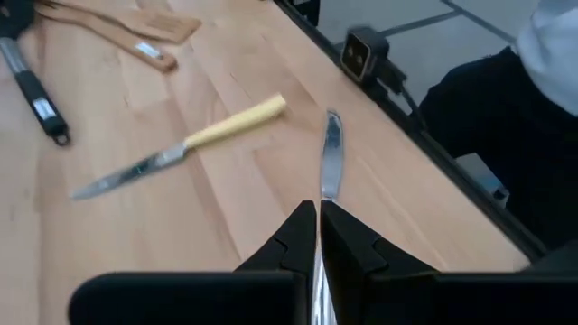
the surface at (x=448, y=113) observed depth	66 centimeters
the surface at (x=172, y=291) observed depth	4 centimeters
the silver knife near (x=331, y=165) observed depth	27 centimeters
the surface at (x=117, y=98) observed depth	33 centimeters
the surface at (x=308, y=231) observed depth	8 centimeters
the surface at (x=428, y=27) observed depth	196 centimeters
